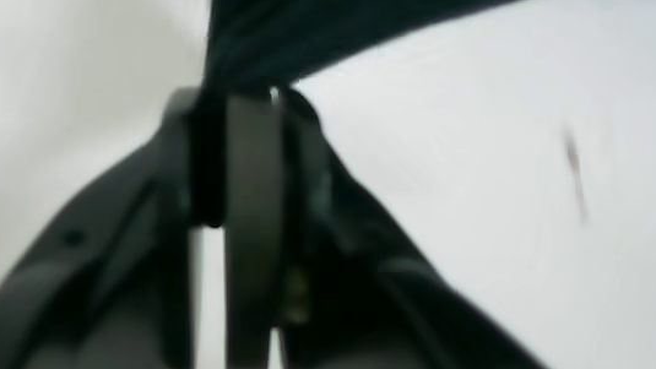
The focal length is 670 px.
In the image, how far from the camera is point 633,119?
0.200 m

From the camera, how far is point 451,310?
2.94 inches

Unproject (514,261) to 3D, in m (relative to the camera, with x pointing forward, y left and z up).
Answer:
(0.215, -0.056, -0.024)

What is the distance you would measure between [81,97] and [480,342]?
22.6cm

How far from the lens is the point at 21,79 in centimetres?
26.8

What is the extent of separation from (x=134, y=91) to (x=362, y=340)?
193 mm

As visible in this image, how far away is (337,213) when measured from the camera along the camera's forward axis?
91 mm

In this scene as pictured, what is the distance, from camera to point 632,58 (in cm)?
19.8

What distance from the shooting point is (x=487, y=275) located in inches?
8.60

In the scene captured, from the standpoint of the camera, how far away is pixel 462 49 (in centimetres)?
21.2

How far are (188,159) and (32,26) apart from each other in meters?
0.207

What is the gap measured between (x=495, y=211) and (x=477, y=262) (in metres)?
0.018

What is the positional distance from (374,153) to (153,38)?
0.094 metres

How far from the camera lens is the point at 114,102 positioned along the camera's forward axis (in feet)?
0.830

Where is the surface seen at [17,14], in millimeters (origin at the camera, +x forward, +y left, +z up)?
(265, 131, 72)

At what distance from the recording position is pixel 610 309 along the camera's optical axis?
0.209m

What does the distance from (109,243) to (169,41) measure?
175 millimetres

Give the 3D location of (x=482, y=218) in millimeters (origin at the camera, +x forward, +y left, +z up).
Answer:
(217, -47, -11)
